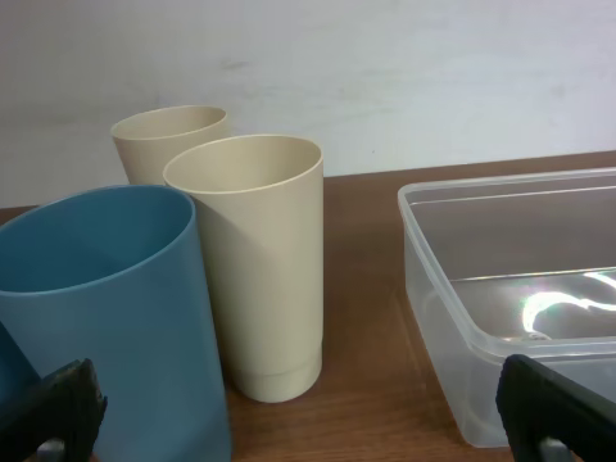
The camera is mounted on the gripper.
<question>What is the Euclidean distance between point 26,253 and point 236,127? Report lengths in millimeters. Digits only.</question>
<answer>426</answer>
<question>What is the Euclidean distance between point 68,272 and point 112,384? Report lengths in millimeters. Digits only.</question>
<answer>87</answer>
<question>What is the Euclidean distance between point 553,258 and point 205,312? Report lengths in millimeters. Digits only.</question>
<answer>327</answer>
<question>What is the depth value of point 26,253? Report lengths in millimeters. Digits only.</question>
<answer>213</answer>
<question>Which is farther away in this picture, point 68,272 or point 553,258?</question>
<answer>point 553,258</answer>
<question>What is the distance between the camera and point 112,384? Report lengths in millimeters. Digits only.</question>
<answer>178</answer>
<question>Can you tell if point 91,238 is closer to the camera than point 236,127? Yes or no?</question>
<answer>yes</answer>
